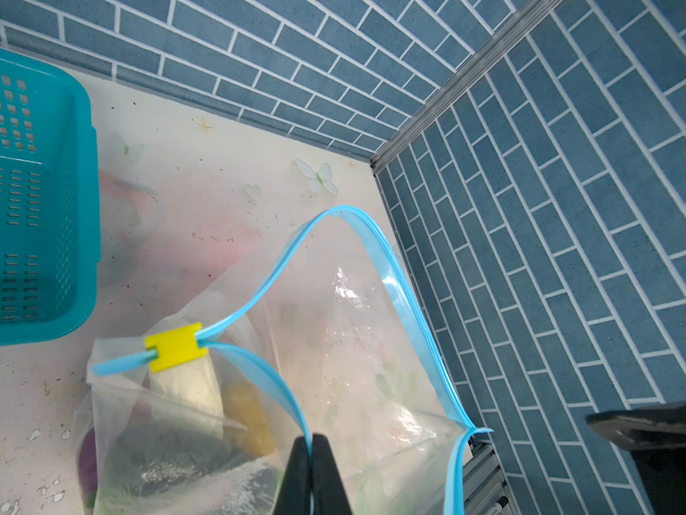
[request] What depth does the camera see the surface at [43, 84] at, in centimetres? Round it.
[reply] Roughly 27 centimetres
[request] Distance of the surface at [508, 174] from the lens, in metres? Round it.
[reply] Roughly 0.66 metres
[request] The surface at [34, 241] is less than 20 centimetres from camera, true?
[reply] No
